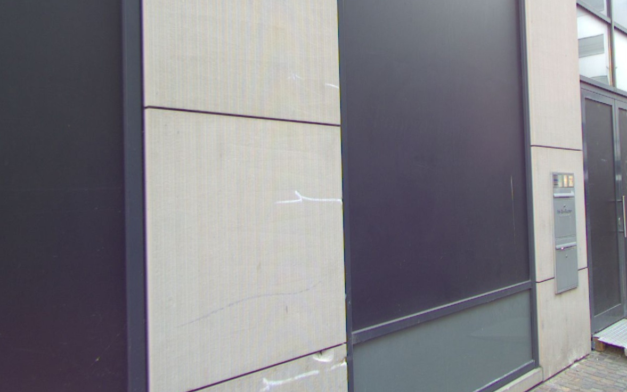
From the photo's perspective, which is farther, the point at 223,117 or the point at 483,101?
the point at 483,101

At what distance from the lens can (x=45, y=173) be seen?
1.75m

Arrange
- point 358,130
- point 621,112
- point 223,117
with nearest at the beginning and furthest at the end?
point 223,117
point 358,130
point 621,112

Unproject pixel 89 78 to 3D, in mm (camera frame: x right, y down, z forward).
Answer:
(-742, -380, 1829)

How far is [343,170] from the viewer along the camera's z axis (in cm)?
256

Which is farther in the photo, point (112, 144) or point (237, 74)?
point (237, 74)

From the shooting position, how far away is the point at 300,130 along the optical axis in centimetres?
242

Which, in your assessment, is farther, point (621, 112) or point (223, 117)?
point (621, 112)

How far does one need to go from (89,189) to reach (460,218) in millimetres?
2183

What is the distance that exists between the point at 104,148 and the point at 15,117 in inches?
10.9

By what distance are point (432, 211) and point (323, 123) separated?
3.20ft

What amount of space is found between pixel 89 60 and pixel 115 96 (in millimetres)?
140

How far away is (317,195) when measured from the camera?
2.46m

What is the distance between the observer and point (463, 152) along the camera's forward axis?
10.7 feet

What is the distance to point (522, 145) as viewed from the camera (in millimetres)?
3843

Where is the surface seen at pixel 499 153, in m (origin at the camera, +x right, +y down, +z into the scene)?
(1.31, -0.29, 3.61)

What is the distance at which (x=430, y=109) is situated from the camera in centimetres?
310

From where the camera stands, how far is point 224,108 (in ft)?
7.04

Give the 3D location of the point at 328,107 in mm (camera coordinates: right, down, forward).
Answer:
(79, -408, 2509)

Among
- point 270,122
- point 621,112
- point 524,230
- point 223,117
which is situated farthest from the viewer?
point 621,112

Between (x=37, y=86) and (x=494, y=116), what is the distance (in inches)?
111

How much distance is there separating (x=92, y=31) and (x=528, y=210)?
323cm

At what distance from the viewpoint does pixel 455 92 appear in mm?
3236
